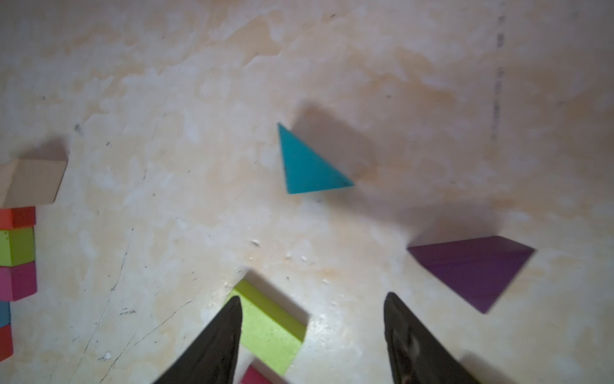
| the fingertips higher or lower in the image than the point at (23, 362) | Higher. |
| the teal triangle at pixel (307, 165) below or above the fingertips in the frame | Above. |
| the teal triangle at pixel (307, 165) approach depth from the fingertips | 5.6 cm. |
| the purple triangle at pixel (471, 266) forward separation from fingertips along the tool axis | 2.5 cm. |
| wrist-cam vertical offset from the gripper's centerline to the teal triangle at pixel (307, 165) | 4.3 cm up. |
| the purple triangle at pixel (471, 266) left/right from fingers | 8.8 cm to the right. |
